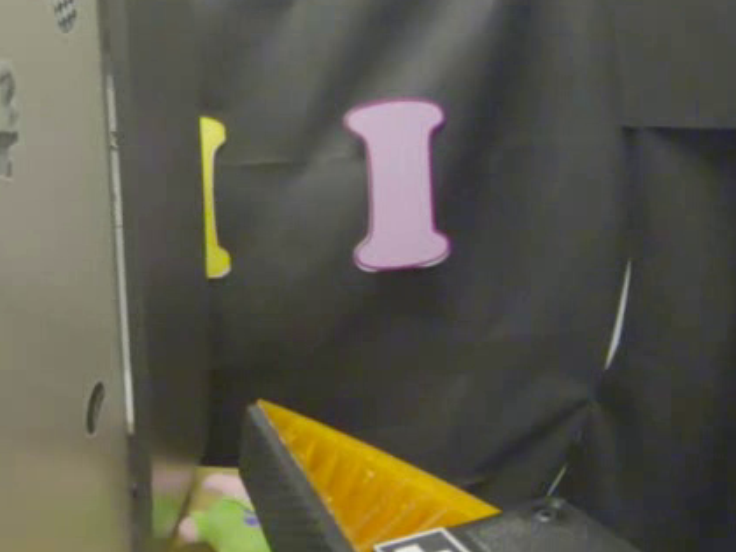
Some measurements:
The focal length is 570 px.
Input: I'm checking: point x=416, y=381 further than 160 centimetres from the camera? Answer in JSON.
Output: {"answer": false}
